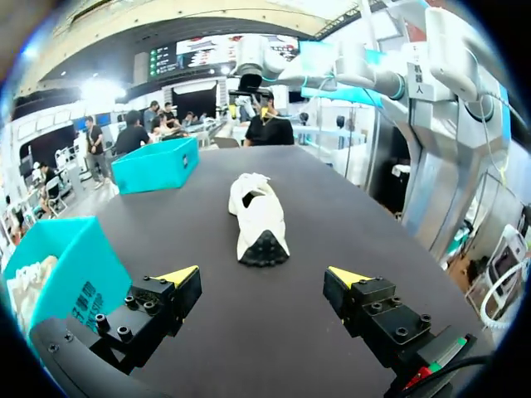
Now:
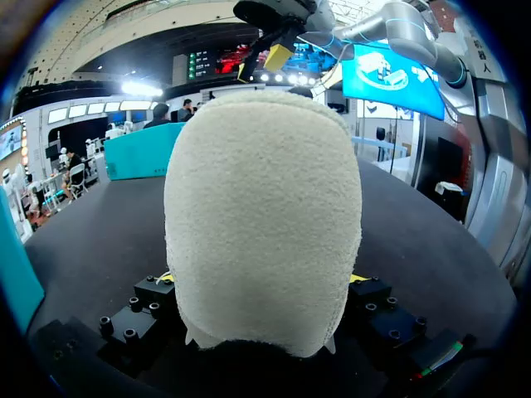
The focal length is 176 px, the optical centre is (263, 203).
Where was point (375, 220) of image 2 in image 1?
[311, 205]
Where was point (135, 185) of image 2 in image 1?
[152, 196]
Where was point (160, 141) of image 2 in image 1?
[167, 160]
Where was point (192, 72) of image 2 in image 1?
[153, 69]
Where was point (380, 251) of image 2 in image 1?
[310, 220]
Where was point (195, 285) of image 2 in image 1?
[254, 225]
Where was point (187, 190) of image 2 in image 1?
[252, 207]
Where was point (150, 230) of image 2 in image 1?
[192, 224]
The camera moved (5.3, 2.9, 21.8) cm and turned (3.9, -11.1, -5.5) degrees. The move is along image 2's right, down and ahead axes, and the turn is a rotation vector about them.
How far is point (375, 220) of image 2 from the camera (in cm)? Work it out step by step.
Same point in image 1: (311, 205)
Lens distortion: too large to triangulate
Depth ≈ 21.6 cm
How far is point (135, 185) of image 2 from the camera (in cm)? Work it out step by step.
Same point in image 1: (152, 196)
Lens distortion: too large to triangulate
Depth ≈ 36.0 cm
